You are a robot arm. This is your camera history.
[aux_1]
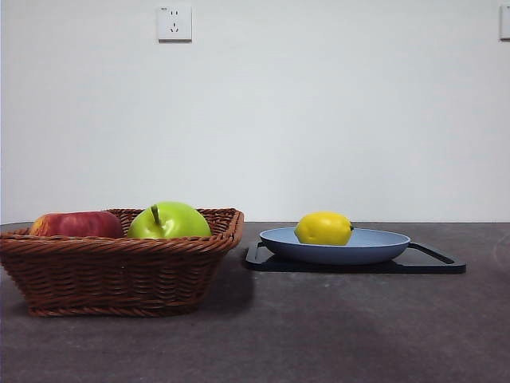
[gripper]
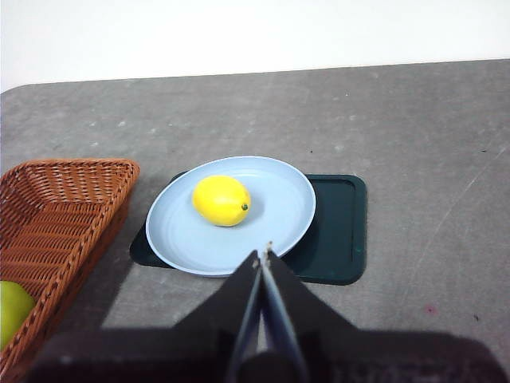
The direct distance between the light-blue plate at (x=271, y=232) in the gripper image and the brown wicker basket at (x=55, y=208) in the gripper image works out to 30 cm.
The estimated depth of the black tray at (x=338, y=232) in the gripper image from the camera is 40 cm.
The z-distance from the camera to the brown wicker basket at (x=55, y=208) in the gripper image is 49 cm.
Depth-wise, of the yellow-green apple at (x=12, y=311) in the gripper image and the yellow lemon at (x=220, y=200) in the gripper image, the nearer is the yellow-green apple.
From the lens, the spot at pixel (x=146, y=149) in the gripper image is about 59 cm away.
